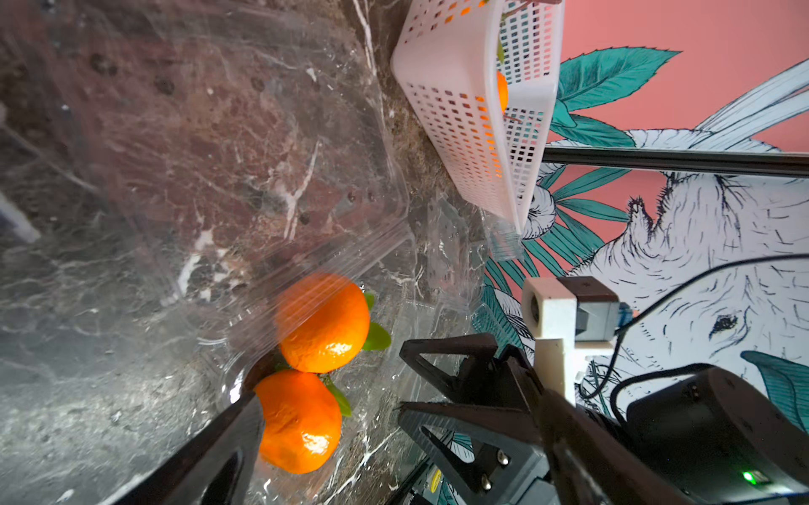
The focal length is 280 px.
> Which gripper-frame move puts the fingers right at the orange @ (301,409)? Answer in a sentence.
Shift 0.057 m to the left, 0.070 m down and 0.047 m forward.
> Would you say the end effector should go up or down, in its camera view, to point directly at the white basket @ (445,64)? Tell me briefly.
Up, in its own frame.
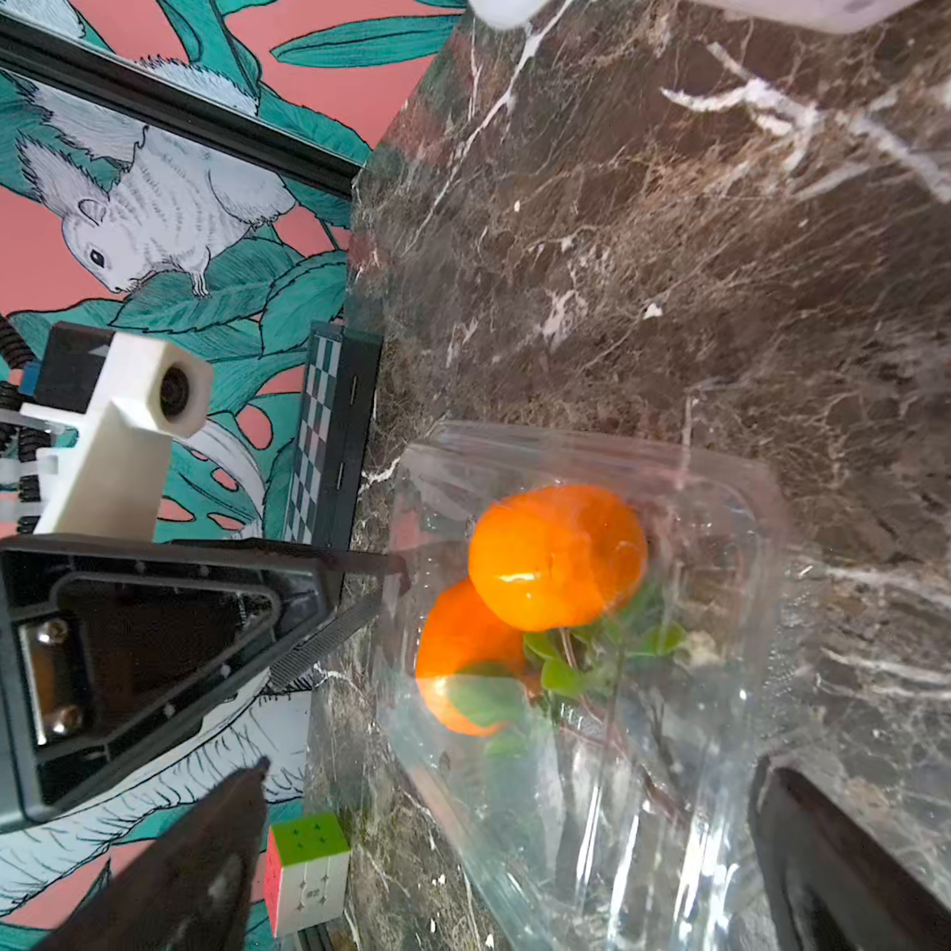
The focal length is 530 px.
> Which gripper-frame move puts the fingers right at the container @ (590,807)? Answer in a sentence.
Shift 0.033 m to the right, 0.119 m down and 0.079 m forward.
